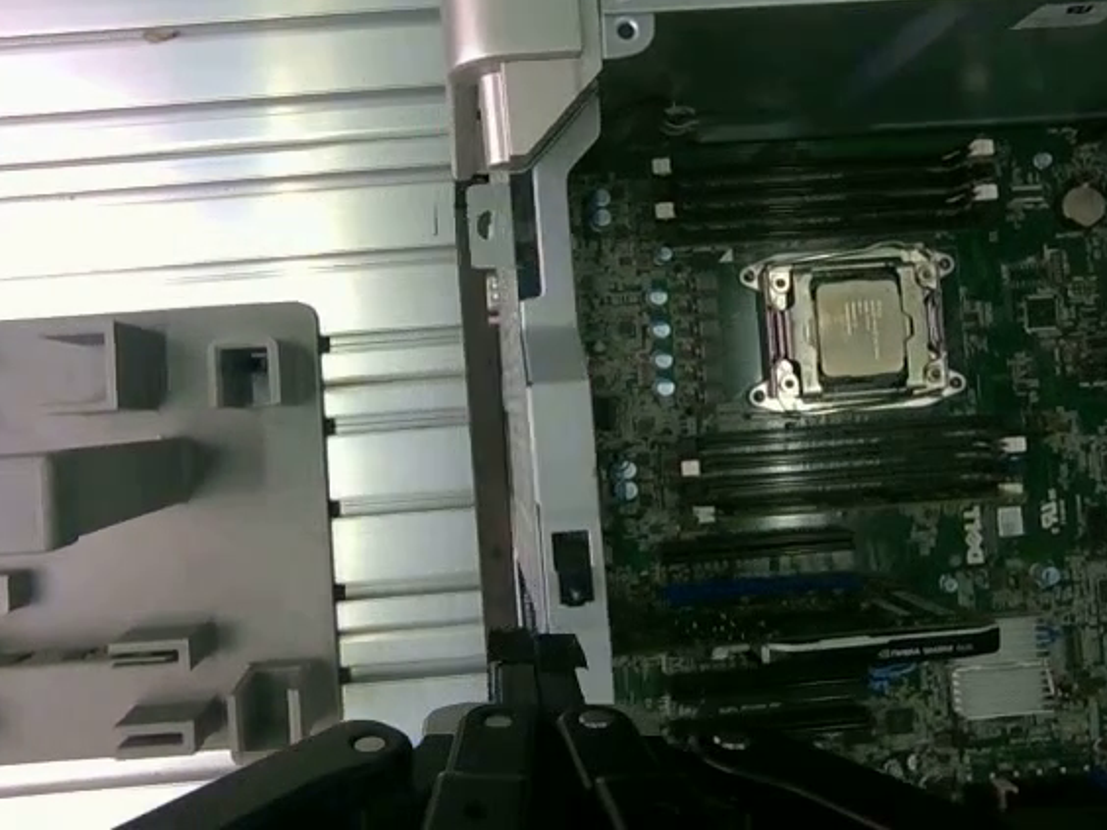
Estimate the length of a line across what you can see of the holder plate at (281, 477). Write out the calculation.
Actual span ≈ 20.5 cm
Edges: (79, 316), (101, 757)
Span in pixels = √((101 − 79)² + (757 − 316)²) = 442 px
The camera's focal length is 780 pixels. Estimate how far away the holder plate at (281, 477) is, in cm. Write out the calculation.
Distance from the camera = focal length × actual span / span in pixels = 780 × 20.5 / 442 = 36.2 cm
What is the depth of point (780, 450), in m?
0.358
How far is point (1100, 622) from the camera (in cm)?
35.9
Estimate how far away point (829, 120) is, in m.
0.351
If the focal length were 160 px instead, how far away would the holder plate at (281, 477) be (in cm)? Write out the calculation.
Distance from the camera = focal length × actual span / span in pixels = 160 × 20.5 / 442 = 7.4 cm
